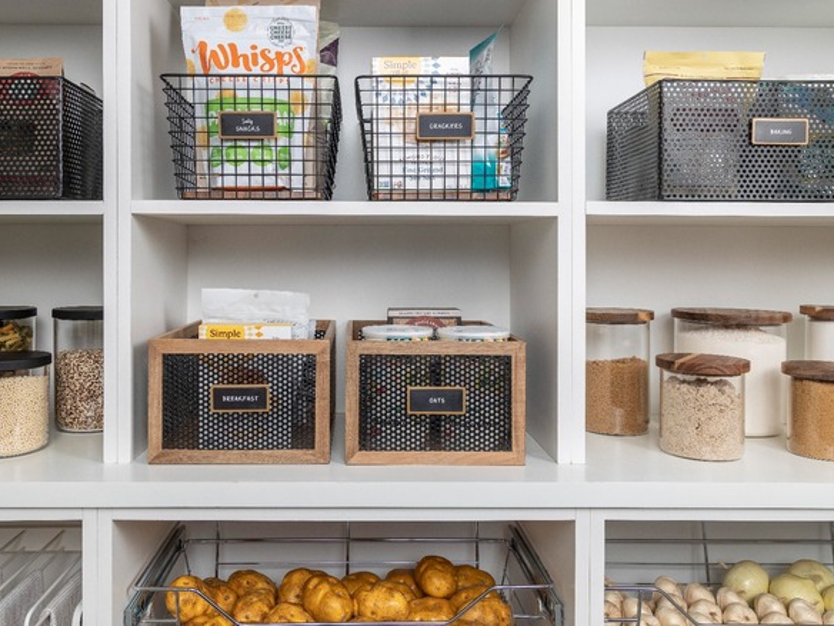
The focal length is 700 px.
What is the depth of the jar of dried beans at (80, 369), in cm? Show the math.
Edges: (77, 305), (77, 432)
Physical size ≈ 24.5 cm
Size in the image = 432 - 305 = 127 px
Distance = focal length * physical size / size in the image = 700 * 24.5 / 127 = 135.0 cm
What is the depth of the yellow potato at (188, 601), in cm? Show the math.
Edges: (188, 574), (188, 621)
Physical size ≈ 8.0 cm
Size in the image = 621 - 574 = 47 px
Distance = focal length * physical size / size in the image = 700 * 8.0 / 47 = 119.1 cm
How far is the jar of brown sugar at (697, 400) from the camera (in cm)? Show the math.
Edges: (703, 353), (703, 461)
Physical size ≈ 17.6 cm
Size in the image = 461 - 353 = 108 px
Distance = focal length * physical size / size in the image = 700 * 17.6 / 108 = 114.1 cm
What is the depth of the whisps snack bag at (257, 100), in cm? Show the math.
Edges: (248, 5), (248, 192)
Physical size ≈ 30.8 cm
Size in the image = 192 - 5 = 187 px
Distance = focal length * physical size / size in the image = 700 * 30.8 / 187 = 115.3 cm
